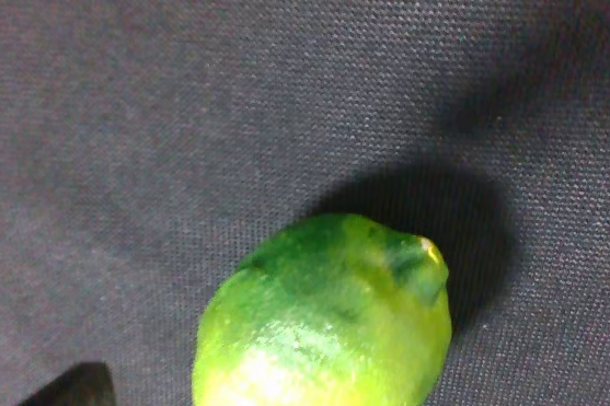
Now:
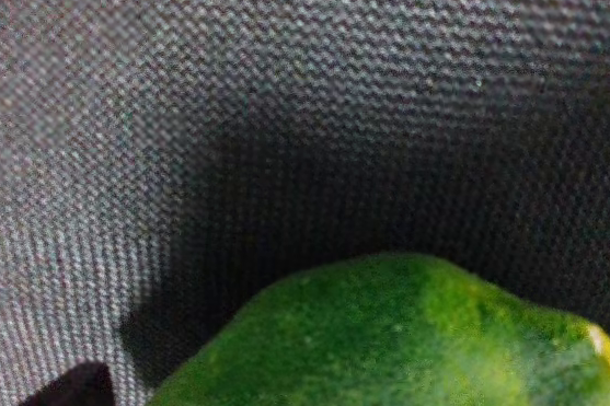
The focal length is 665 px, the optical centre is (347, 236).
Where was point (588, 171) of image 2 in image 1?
[447, 175]
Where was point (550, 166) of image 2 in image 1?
[427, 173]
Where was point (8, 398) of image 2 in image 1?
[141, 322]
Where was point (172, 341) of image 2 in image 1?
hidden
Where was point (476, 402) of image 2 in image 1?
[359, 262]
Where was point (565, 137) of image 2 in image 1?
[431, 157]
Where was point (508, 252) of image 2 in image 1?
[413, 223]
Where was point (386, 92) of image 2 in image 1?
[339, 136]
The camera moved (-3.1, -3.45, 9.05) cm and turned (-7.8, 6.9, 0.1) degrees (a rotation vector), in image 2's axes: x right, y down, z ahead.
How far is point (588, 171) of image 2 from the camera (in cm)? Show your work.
Match in image 1: (447, 175)
Lens distortion: small
With the camera's turn undone = (447, 175) rotated by (7.8, -6.9, -0.1) degrees = (367, 83)
Disparity in x = 367 - 588 = -221 px
Pixels from centre = 367 - 347 = 20 px
Depth = (focal length * move right - pixels from centre * move ahead) / disparity = (665 * (-3.1) - 20 * 9.05) / (-221) = (-2061.5 - 181) / (-221) = -2242.5 / (-221) = 10.1 cm
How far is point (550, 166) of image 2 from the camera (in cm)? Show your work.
Match in image 1: (427, 173)
Lens distortion: small
With the camera's turn undone = (427, 173) rotated by (7.8, -6.9, -0.1) degrees = (347, 81)
Disparity in x = 347 - 550 = -203 px
Pixels from centre = 347 - 347 = 0 px
Depth = (focal length * move right - pixels from centre * move ahead) / disparity = (665 * (-3.1) - 0 * 9.05) / (-203) = (-2061.5 - 0) / (-203) = -2061.5 / (-203) = 10.2 cm
